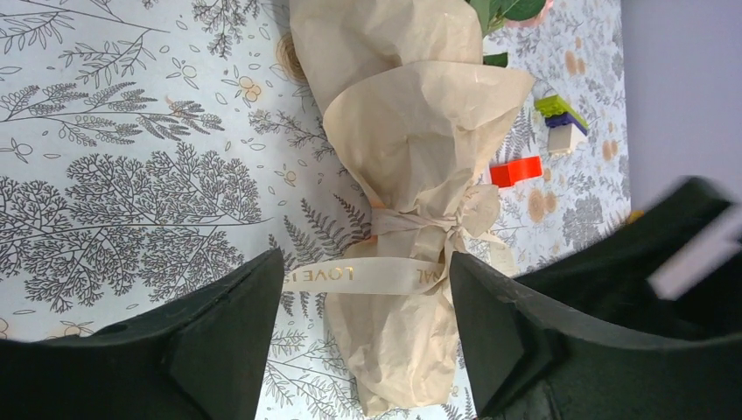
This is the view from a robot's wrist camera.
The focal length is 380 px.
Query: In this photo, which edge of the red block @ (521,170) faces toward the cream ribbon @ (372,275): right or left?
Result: Left
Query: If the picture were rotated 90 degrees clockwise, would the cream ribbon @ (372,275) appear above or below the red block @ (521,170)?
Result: Above
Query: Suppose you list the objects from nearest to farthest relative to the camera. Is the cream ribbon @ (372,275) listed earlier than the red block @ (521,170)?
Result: Yes
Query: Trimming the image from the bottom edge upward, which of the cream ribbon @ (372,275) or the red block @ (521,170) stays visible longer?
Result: The red block
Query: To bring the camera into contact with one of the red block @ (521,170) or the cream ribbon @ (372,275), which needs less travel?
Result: The cream ribbon
